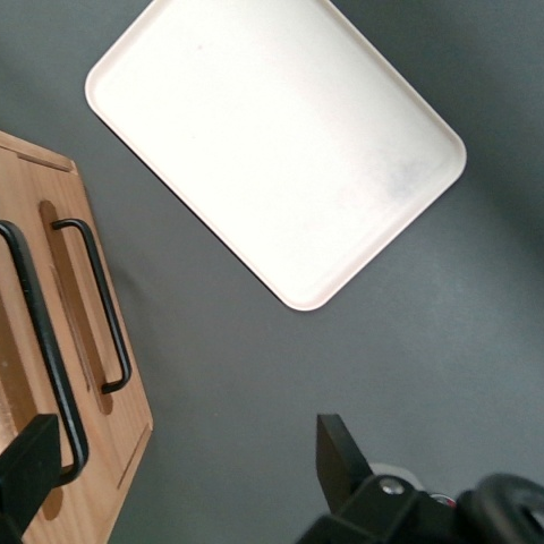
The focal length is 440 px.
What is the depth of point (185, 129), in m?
0.505
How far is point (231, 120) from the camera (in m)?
0.501
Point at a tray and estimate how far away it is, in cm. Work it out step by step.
Location: (266, 112)
Opposite edges: (188, 205), (360, 35)
Span in pixels = √((360 − 188)² + (205 − 35)²) = 242 px
Real span ≈ 26.8 cm
Depth = focal length × real span ÷ span in pixels = 440 × 26.8 ÷ 242 = 48.7 cm
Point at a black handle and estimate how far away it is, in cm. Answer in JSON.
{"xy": [62, 223], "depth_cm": 39.7}
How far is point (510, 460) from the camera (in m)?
0.530
